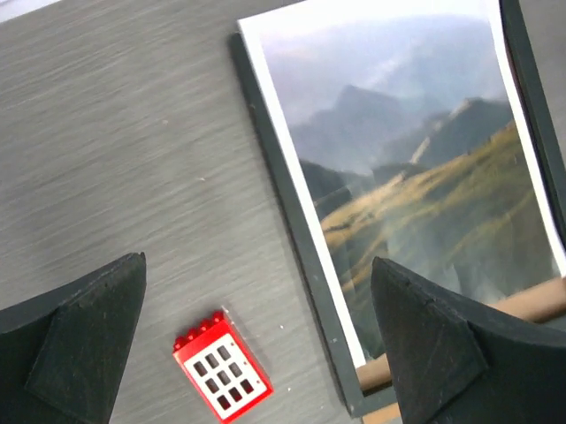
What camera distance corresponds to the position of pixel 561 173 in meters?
0.484

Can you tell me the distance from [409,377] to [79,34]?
438 millimetres

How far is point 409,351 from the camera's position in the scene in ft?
0.361

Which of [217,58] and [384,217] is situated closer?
[217,58]

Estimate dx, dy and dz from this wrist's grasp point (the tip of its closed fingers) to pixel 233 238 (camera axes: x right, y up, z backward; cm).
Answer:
(-4.5, -1.1, -27.2)

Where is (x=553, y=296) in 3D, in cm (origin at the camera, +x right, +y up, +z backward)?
(33.9, -10.6, -49.3)

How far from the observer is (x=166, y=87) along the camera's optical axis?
0.403 metres

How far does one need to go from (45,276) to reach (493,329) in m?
0.426

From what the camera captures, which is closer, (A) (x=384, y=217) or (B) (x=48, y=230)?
(B) (x=48, y=230)

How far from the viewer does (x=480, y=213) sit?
47.1 centimetres

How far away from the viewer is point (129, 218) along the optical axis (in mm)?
400

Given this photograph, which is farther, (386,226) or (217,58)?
(386,226)

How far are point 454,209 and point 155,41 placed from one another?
1.277 feet

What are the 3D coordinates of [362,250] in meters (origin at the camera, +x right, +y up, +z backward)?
(0.090, -0.044, -0.444)

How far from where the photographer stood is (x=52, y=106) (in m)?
0.382

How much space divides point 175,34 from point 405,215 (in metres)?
0.327

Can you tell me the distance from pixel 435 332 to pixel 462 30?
47.3 centimetres

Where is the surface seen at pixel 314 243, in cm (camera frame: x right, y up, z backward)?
(3.5, -3.6, -43.4)

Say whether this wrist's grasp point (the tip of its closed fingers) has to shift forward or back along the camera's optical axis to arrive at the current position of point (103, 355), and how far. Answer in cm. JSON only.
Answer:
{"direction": "back", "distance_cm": 4.2}

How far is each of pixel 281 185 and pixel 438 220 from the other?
19.3 centimetres

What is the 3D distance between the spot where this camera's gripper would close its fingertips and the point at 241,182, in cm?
28.1

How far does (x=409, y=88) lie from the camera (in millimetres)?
449

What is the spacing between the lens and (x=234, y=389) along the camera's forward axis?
39.3 centimetres

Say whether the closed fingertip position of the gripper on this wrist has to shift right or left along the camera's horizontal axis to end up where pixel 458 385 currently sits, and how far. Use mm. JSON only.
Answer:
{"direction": "right", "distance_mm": 48}

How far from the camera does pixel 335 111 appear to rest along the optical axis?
434mm
